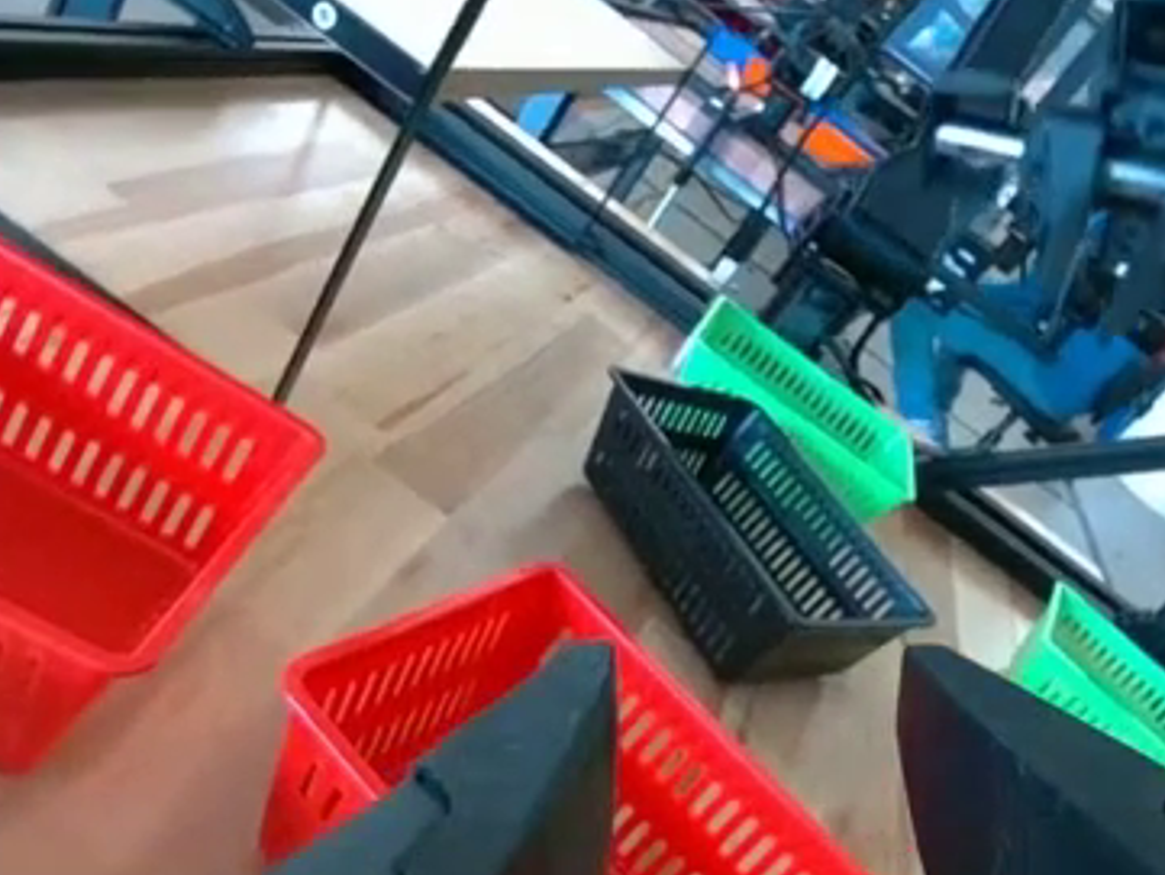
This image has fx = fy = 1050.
(1) If this photo were printed across a two-page spread, which page would the black basket at pixel (808, 627) be on, right or left?
Solution: right
(2) To slide the black basket at pixel (808, 627) to the horizontal centre of the photo, which way should it move, left or right?
Solution: left
